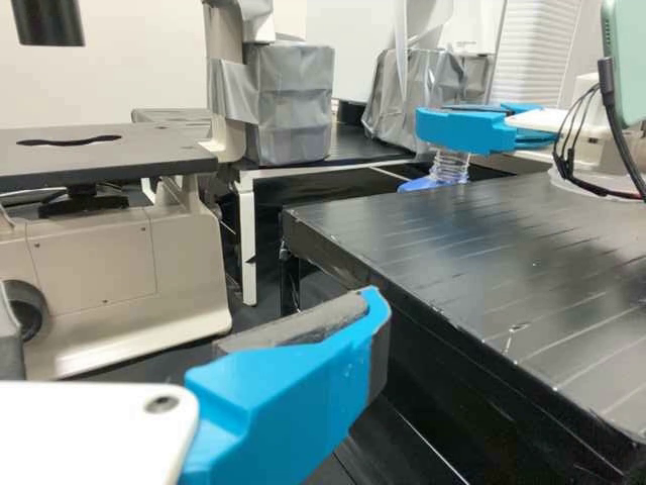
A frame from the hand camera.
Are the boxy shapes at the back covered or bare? They are covered in grey plastic sheeting.
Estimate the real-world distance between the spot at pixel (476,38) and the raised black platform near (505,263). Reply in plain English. The vector from the spot at pixel (476,38) to the raised black platform near (505,263) has a length of 337 millimeters.
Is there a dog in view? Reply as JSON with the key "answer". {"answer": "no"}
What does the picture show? An indoor workspace with black-covered surfaces, pale robot equipment and bright blue gripper parts.
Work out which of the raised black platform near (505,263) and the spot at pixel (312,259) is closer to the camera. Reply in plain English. In the depth comparison of the raised black platform near (505,263) and the spot at pixel (312,259), the closer one is the raised black platform near (505,263).
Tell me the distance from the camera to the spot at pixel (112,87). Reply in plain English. The spot at pixel (112,87) appears at a camera distance of 881 millimeters.
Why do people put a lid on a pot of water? A lid traps heat so the water boils faster.
